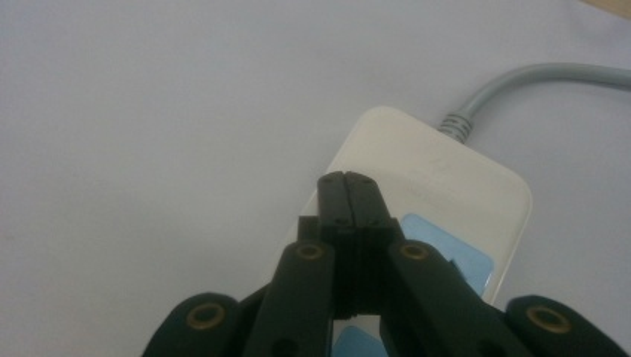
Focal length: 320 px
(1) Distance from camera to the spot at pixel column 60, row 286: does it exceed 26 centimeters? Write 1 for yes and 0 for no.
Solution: 0
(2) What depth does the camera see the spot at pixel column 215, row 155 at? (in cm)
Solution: Around 14.6 centimeters.
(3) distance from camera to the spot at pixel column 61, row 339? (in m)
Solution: Around 0.125 meters.
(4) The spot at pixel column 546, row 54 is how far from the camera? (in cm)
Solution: Around 16.4 centimeters.
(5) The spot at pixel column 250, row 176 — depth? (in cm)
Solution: Around 14.4 centimeters.
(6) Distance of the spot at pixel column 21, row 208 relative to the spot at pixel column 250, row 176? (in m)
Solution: Around 0.099 meters.
